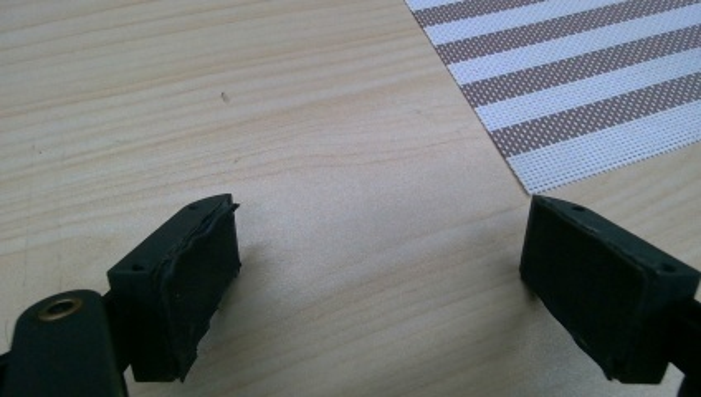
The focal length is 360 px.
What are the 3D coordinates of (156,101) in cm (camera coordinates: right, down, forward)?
(-7.0, -3.5, 12.9)

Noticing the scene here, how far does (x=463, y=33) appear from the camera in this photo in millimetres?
147

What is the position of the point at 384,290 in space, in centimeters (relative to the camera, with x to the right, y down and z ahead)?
(1.0, 2.5, 9.8)

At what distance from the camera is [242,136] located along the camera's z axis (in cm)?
12.2

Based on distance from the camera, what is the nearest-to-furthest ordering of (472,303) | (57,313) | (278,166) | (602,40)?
(57,313), (472,303), (278,166), (602,40)

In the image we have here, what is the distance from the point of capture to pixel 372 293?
3.85 inches

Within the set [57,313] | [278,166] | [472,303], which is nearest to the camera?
[57,313]

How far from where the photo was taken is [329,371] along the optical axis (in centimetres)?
8.9

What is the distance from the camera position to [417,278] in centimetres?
10.0

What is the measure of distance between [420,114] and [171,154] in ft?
0.283

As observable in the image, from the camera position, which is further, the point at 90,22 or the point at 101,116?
the point at 90,22

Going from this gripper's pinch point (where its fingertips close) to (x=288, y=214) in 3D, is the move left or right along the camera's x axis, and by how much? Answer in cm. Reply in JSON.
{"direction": "left", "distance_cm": 2.9}

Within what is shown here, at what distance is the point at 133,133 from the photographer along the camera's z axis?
0.123 meters

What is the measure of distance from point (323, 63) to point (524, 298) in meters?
0.107

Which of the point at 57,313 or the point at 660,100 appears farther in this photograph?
the point at 660,100

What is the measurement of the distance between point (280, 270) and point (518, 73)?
11.4 centimetres

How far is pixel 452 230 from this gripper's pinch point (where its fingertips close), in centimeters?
2.1

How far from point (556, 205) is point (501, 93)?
6.9cm

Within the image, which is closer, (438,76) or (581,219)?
(581,219)

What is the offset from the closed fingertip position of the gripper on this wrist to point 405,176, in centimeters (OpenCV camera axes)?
(0.8, -1.4, 0.3)

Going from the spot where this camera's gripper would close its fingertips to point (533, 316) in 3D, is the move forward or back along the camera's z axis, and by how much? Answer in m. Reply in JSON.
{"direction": "back", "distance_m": 0.017}

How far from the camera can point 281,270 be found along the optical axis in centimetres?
10.1

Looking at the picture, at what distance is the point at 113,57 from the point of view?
5.51 inches

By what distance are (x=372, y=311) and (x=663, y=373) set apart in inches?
2.30

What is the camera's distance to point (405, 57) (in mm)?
140

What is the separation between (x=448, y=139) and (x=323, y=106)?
0.150ft

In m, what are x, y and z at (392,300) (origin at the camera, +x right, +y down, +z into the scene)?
(0.012, 0.028, 0.097)
